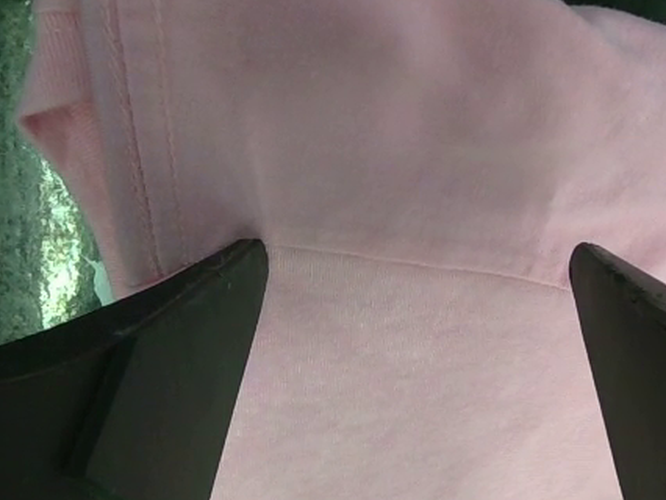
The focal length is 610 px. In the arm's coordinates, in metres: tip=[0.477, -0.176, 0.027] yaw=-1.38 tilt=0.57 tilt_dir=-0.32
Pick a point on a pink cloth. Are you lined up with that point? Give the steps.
Pink cloth: at (327, 88)
Going straight down, the gripper lands at: (406, 246)
Offset right in the picture ≈ -0.018 m
Offset up in the picture ≈ 0.042 m
Picture right, in the arm's axes = (cos(yaw), sin(yaw)) = (cos(-1.38), sin(-1.38)) = (0.190, -0.982)
Picture up, in the arm's axes = (-sin(yaw), cos(yaw)) = (0.982, 0.190)
Move = offset right · picture right + offset up · picture up = -0.018 · (0.190, -0.982) + 0.042 · (0.982, 0.190) = (0.038, 0.026) m
New position = tip + move = (0.477, -0.176) + (0.038, 0.026) = (0.515, -0.150) m
Distance to move = √(0.038² + 0.026²) = 0.046 m
Lined up (within 0.02 m)? 0.046 ≥ 0.02, so no
